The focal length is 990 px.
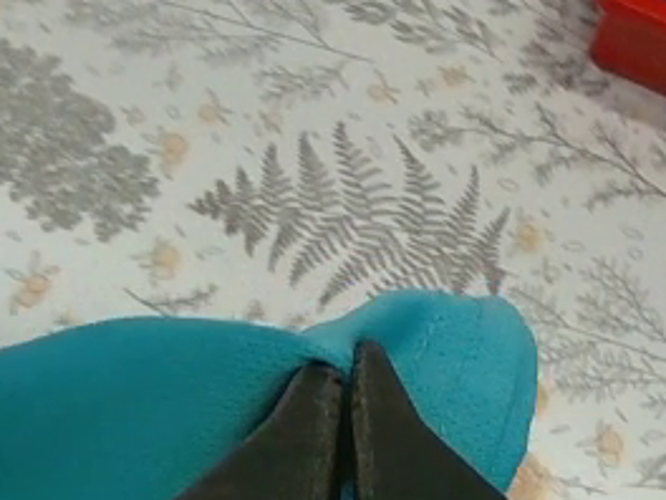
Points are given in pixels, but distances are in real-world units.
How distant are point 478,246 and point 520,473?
11.1cm

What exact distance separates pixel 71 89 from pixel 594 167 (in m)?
0.270

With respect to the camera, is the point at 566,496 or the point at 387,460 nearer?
the point at 387,460

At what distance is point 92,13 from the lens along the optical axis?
0.523 metres

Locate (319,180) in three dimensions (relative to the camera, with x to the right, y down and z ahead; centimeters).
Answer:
(-0.7, -3.5, 49.6)

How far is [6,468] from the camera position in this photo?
20.4cm

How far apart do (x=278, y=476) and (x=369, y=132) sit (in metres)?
0.424

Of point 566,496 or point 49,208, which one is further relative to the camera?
point 49,208

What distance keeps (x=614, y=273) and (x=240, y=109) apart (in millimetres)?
205

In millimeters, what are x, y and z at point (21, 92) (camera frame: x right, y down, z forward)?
(-157, -80, 503)

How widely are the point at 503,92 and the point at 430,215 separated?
3.28 inches

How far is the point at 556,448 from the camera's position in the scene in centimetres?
45.6

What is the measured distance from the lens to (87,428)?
188mm

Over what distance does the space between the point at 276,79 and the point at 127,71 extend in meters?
0.076

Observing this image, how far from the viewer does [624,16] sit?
46.0cm

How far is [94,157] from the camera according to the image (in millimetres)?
493

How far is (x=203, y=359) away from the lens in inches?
6.61

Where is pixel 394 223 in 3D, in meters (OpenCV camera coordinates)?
(0.031, -0.013, 0.491)

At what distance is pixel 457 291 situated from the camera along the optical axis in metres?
0.480

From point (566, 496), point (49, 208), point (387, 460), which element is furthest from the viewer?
point (49, 208)

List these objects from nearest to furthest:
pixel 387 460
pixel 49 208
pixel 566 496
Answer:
pixel 387 460 → pixel 566 496 → pixel 49 208

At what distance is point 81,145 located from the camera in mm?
495
